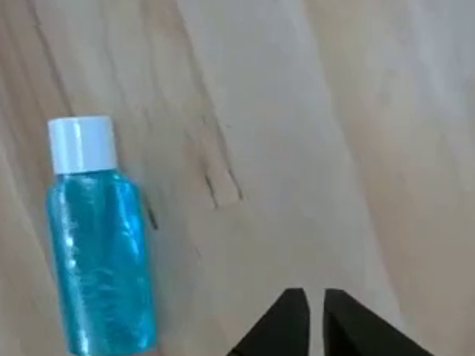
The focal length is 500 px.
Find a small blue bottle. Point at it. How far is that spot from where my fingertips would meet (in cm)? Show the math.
Where the fingertips would meet: at (315, 309), depth ≈ 10.9 cm
Small blue bottle: at (97, 222), depth ≈ 18.3 cm
Ahead = object depth − fingertip depth = 18.3 − 10.9 = 7.4 cm
Right of the fingertips ≈ -7.2 cm
Down from the fingertips ≈ -1.9 cm
Total distance = √(ahead² + right² + down²) = √(7.4² + (-7.2)² + (-1.9)²) = 10.5 cm
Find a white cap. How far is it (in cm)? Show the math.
Position in the image: (84, 142)
Edges: (52, 147), (113, 140)
Size in the image = √((113 − 52)² + (147 − 140)²) = 61 px
True size ≈ 2.2 cm
Distance = focal length × true size ÷ size in the image = 500 × 2.2 ÷ 61 = 18.0 cm
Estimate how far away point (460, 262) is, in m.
0.19
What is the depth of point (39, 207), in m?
0.20
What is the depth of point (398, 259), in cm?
19.0
